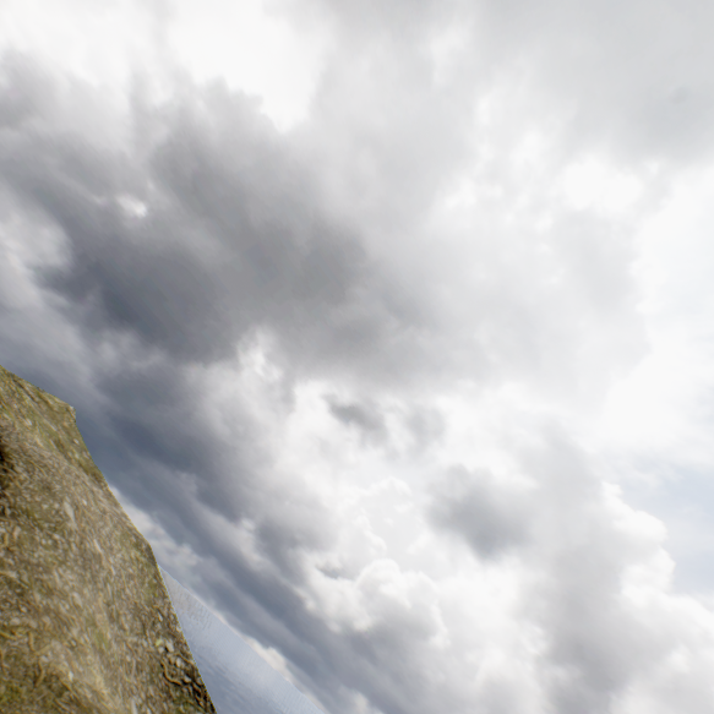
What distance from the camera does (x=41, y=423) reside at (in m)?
47.4

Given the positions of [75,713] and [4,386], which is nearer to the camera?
[75,713]

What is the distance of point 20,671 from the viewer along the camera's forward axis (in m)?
17.3

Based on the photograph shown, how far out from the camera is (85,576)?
94.0ft

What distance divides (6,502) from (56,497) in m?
4.61

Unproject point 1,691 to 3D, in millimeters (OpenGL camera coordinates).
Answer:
(-14314, -13532, -16078)

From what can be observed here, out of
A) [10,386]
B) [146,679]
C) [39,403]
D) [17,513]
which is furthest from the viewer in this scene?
[39,403]

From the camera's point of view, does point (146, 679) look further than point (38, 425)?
No

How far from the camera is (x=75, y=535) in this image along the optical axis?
98.1 feet

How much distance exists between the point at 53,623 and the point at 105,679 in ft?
21.5

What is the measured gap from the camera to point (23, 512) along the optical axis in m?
26.4

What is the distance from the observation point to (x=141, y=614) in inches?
1430

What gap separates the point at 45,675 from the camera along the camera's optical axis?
1798 cm

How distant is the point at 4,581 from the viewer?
20668 mm

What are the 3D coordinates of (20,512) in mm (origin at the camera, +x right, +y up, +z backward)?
(-21987, -10217, -26058)

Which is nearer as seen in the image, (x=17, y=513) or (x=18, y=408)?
(x=17, y=513)

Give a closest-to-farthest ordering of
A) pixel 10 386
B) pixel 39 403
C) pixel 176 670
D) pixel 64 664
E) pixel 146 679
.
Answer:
pixel 64 664 → pixel 146 679 → pixel 176 670 → pixel 10 386 → pixel 39 403

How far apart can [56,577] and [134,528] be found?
85.1 ft

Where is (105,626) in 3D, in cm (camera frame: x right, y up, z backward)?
(-1805, -1948, -2858)

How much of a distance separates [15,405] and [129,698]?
1185 inches

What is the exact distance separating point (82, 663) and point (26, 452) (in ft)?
58.8

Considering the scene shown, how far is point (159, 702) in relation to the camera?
106 ft

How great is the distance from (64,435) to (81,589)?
34.3 meters
